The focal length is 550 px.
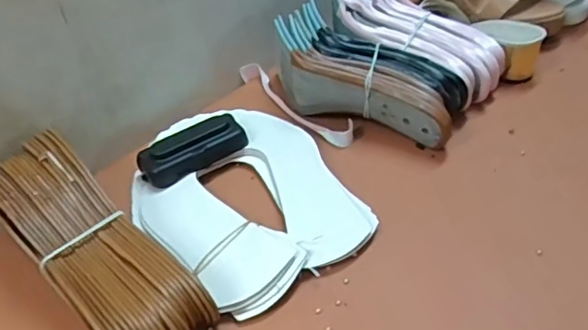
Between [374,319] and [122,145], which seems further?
[122,145]

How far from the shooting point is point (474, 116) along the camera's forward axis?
23.48 inches

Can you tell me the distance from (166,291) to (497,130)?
1.220 feet

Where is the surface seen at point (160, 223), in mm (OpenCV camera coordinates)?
(-121, 53, 509)

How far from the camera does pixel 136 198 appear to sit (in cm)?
54.4

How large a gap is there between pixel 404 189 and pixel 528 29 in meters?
0.253

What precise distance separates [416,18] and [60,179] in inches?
16.34

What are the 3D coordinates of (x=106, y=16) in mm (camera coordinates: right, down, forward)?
(-180, -144, 537)

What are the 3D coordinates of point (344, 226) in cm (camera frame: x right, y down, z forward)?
(4.4, 5.3, 47.2)

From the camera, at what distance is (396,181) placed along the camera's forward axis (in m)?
0.549

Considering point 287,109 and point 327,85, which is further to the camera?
point 287,109

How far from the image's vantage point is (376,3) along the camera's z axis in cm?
63.9

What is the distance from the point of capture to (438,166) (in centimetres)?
54.3

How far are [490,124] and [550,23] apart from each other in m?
0.214

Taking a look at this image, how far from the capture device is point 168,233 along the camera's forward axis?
1.639 ft

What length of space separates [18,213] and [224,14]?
313mm

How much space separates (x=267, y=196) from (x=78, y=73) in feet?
0.717

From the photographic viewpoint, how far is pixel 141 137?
60.6cm

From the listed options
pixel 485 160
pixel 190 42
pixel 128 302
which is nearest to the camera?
pixel 128 302

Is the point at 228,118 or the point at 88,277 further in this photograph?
the point at 228,118

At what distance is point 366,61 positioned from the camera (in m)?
0.566

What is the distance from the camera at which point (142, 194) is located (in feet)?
1.785

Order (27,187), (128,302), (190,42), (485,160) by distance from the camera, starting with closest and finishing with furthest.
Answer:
(128,302)
(27,187)
(485,160)
(190,42)
